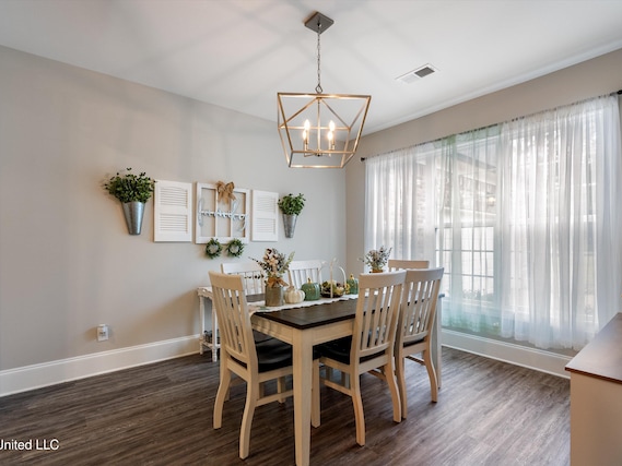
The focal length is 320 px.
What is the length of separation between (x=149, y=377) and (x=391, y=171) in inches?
145

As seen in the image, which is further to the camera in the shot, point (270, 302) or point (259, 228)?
point (259, 228)

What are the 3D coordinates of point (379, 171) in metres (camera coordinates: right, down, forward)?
(0.98, -0.87, 4.55)

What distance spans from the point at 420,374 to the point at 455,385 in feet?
1.01

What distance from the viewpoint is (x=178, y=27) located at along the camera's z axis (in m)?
2.44

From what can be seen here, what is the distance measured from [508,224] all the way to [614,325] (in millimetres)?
1549

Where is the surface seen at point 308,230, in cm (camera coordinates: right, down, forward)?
(-3, -3, 464)

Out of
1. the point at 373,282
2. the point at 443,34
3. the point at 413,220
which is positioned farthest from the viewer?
the point at 413,220

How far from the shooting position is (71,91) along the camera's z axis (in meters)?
2.94

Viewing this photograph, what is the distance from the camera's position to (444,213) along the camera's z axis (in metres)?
3.79

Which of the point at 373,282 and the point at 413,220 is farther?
the point at 413,220

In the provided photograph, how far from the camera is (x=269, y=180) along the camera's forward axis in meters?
4.24

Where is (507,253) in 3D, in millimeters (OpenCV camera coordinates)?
(1999, 211, 3233)

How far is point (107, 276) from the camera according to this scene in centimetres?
311

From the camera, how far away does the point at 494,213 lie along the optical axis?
11.0 feet

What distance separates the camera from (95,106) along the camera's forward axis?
10.1 feet

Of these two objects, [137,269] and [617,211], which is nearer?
[617,211]

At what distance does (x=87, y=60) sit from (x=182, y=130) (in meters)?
0.98

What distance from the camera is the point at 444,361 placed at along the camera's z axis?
3303 millimetres

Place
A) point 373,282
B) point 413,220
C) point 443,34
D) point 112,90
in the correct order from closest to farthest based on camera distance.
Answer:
point 373,282 < point 443,34 < point 112,90 < point 413,220

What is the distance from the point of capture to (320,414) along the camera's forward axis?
7.66ft

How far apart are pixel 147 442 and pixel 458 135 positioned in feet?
13.2

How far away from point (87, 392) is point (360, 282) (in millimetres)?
2505
